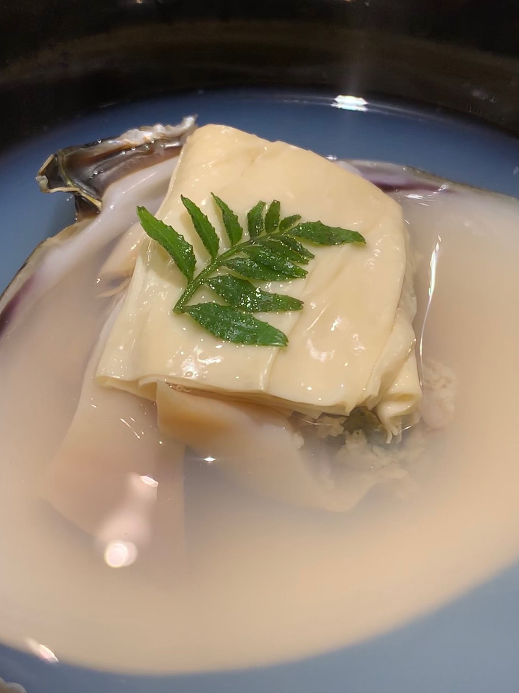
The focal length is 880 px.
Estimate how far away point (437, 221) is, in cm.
23.9
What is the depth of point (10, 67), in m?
0.26
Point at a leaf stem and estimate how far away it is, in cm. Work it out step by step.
Pixel: (208, 274)
Opposite edges: (173, 307), (252, 240)
Size in pixels = √((252 - 173)² + (307 - 240)²) = 104 px
Real size ≈ 2.3 cm
Depth = focal length × real size / size in pixels = 880 × 2.3 / 104 = 19.5 cm
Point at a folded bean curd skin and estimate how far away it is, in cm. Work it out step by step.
Pixel: (333, 291)
Opposite edges: (145, 245), (414, 339)
Size in pixels = √((414 - 145)² + (339 - 245)²) = 285 px
Real size ≈ 6.4 cm
Depth = focal length × real size / size in pixels = 880 × 6.4 / 285 = 19.8 cm
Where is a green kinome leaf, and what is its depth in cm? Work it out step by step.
Pixel: (235, 325)
Opposite edges: (185, 308), (287, 343)
Size in pixels = √((287 - 185)² + (343 - 308)²) = 108 px
Real size ≈ 2.3 cm
Depth = focal length × real size / size in pixels = 880 × 2.3 / 108 = 18.7 cm
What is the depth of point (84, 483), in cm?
19.8
